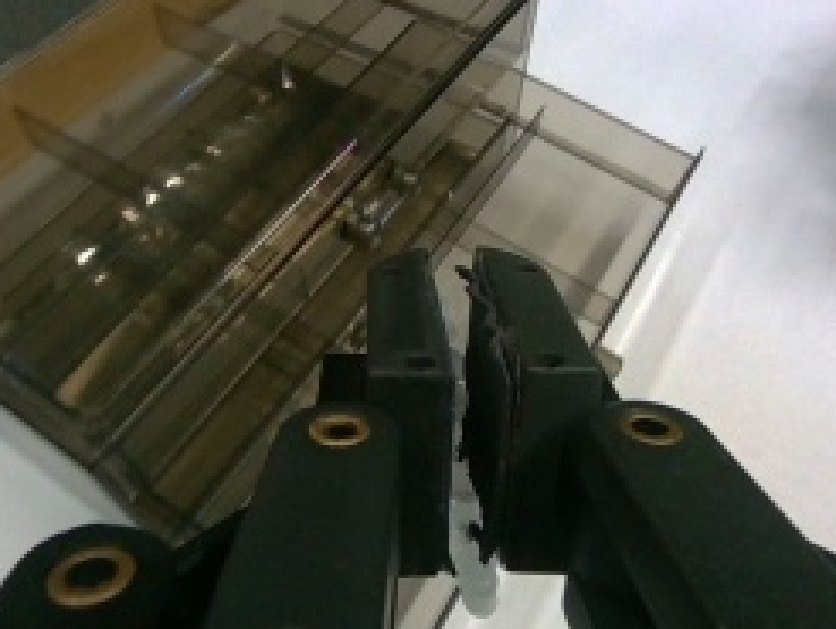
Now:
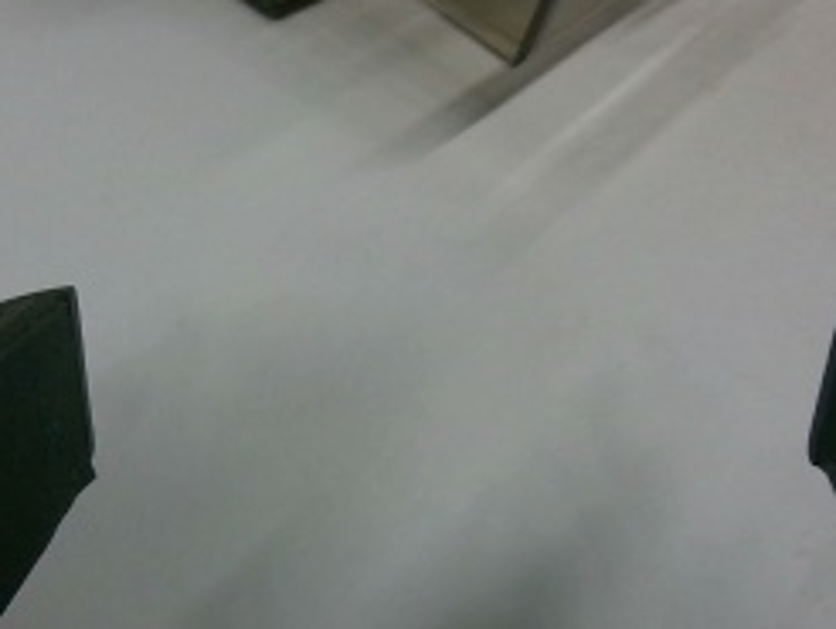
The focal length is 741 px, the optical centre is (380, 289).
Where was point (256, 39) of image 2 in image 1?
hidden
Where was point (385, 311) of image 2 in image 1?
out of view
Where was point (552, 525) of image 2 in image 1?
out of view
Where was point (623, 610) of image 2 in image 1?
out of view
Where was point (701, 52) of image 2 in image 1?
hidden
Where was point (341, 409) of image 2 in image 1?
out of view
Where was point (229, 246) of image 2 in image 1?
out of view
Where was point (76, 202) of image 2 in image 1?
out of view
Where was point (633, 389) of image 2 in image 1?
out of view
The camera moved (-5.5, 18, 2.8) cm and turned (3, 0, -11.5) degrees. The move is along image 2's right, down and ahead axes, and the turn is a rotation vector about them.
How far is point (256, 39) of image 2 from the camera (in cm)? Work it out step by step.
Match in image 1: hidden, so can't triangulate
Depth ≈ 21.6 cm
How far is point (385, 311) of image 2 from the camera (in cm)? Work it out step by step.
Match in image 1: out of view, so can't triangulate
Depth ≈ 16.2 cm
